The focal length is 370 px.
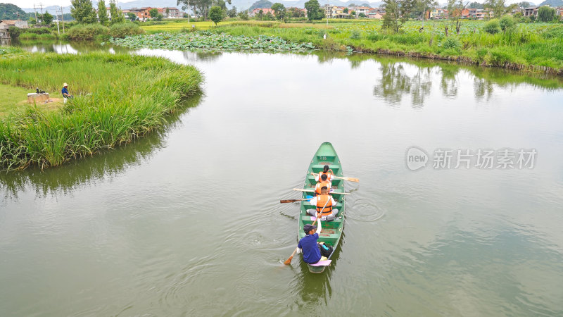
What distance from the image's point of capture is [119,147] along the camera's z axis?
38.8 ft

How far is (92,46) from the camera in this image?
4225 centimetres

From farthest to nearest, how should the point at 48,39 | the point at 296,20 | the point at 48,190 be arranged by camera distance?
the point at 296,20 > the point at 48,39 > the point at 48,190

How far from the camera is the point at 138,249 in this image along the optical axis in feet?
22.7

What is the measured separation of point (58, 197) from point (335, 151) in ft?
23.4

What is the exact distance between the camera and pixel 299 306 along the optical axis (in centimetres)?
566

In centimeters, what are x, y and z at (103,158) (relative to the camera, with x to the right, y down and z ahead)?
(-523, 1, 1099)

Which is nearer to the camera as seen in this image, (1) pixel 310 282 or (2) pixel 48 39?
(1) pixel 310 282

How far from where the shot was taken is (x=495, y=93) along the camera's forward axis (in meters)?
18.9

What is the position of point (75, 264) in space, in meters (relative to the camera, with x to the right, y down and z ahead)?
(-3.60, 1.85, 6.55)

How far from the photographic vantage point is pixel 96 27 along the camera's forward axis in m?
50.3

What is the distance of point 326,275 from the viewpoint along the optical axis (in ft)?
20.3

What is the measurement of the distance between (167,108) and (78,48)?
104ft

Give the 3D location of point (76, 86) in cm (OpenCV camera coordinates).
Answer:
(-869, -306, 1589)

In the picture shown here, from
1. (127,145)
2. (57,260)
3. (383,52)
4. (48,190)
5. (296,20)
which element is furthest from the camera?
(296,20)

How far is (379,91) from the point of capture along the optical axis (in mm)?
19953

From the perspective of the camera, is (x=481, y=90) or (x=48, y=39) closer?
(x=481, y=90)

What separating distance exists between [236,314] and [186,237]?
2241 mm

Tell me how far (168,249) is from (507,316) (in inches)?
222

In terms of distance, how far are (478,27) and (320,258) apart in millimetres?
43767

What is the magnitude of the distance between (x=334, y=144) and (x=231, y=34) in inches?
1523

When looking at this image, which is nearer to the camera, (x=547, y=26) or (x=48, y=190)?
(x=48, y=190)

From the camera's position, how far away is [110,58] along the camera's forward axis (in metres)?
21.9
